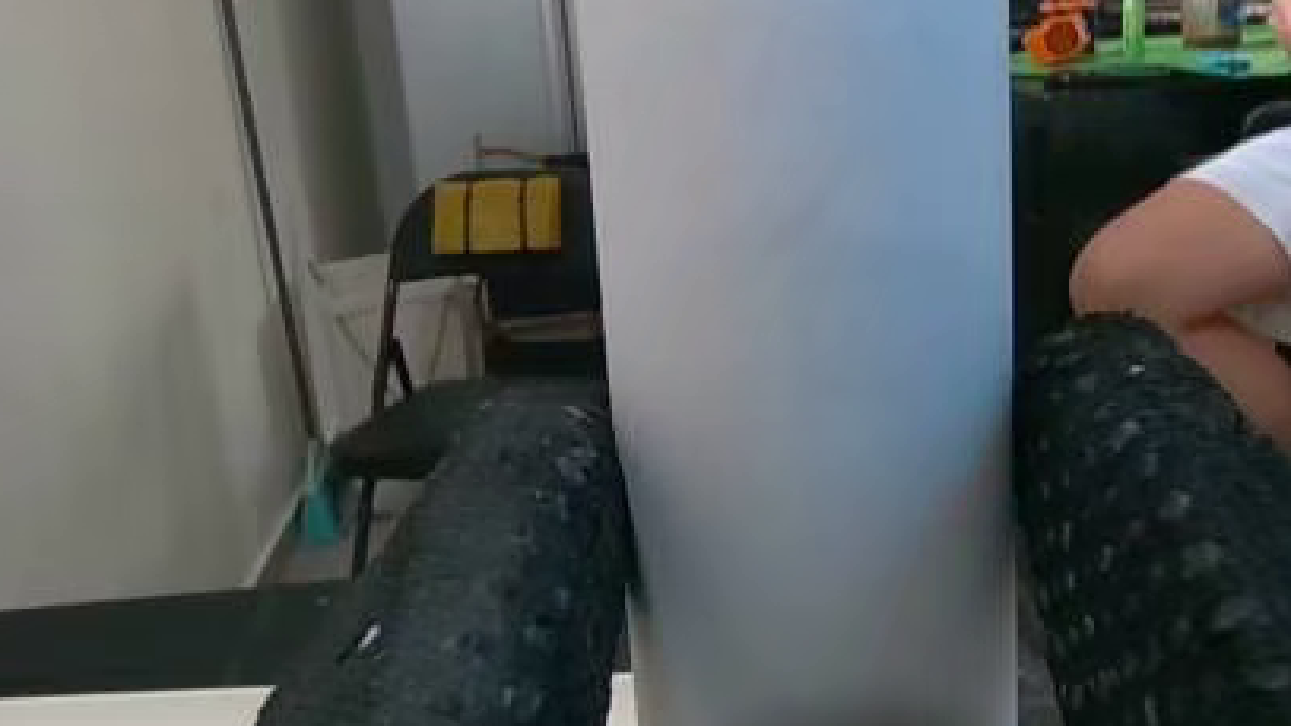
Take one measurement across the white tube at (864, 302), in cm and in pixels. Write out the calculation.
Actual span ≈ 2.8 cm
Opposite edges: (606, 306), (1005, 300)
Span in pixels = √((1005 - 606)² + (306 - 300)²) = 399 px
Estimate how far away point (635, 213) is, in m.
0.087
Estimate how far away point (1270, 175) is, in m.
1.168
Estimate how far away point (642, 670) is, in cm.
10.0
